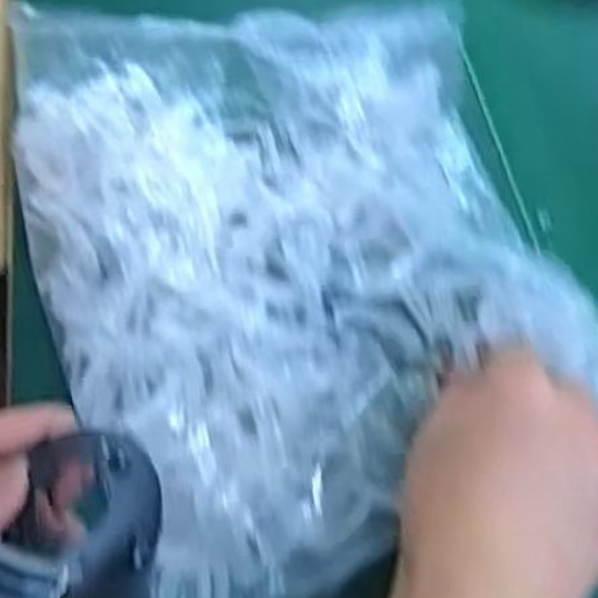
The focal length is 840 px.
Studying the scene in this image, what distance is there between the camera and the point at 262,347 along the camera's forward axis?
1.465 ft

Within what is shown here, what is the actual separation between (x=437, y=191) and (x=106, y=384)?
0.714 ft

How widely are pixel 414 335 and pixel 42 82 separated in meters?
0.255

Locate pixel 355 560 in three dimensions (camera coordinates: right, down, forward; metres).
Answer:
(0.023, 0.113, 0.418)

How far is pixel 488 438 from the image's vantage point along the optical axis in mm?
380

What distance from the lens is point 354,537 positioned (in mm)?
422

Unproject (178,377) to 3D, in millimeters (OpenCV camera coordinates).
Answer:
(-62, 37, 432)

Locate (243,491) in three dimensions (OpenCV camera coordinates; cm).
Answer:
(-2.8, 8.6, 41.8)

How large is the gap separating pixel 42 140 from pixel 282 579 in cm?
26.0

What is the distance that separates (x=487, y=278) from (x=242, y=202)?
0.462 ft

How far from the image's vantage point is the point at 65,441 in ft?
1.117

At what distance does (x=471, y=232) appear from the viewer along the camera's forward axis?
495mm

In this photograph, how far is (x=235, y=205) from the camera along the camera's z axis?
18.33 inches

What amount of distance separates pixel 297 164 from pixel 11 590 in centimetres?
27.8

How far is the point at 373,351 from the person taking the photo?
46.6 centimetres

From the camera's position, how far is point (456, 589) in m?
0.353

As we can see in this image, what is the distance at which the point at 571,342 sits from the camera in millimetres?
477
